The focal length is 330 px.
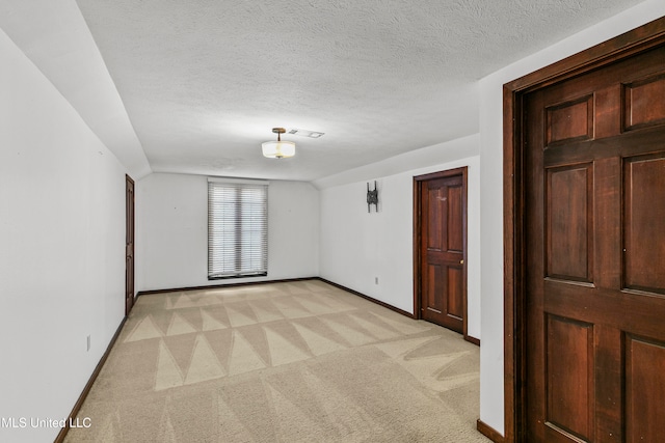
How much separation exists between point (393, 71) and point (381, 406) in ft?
7.64

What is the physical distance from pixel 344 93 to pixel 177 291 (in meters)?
5.61

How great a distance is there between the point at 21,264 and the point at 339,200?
5587 millimetres

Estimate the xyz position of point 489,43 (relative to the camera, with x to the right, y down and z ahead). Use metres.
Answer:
(0.81, -0.92, 1.68)

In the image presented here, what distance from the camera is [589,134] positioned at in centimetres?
166

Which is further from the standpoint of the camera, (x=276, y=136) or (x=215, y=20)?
(x=276, y=136)

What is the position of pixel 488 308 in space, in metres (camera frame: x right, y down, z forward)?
(0.98, 0.55, 2.07)

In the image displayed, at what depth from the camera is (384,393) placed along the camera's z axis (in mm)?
2613

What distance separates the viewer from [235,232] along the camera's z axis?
6.93 m

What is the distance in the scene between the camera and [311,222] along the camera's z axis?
779 centimetres

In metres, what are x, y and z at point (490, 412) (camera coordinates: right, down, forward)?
(0.99, 1.20, 2.06)

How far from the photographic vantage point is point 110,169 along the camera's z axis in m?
3.67

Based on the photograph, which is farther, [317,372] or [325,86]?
[317,372]

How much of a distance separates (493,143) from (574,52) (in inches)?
22.6

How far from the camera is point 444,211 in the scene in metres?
4.34

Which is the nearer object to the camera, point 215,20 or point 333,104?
point 215,20

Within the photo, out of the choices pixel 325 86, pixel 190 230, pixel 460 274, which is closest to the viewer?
pixel 325 86

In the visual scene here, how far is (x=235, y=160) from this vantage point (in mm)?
4922

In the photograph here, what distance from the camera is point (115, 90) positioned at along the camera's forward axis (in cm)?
224

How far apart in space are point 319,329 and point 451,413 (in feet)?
6.92

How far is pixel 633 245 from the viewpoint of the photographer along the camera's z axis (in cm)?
151

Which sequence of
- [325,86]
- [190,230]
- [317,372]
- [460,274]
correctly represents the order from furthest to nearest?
[190,230]
[460,274]
[317,372]
[325,86]

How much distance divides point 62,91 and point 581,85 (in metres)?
3.01
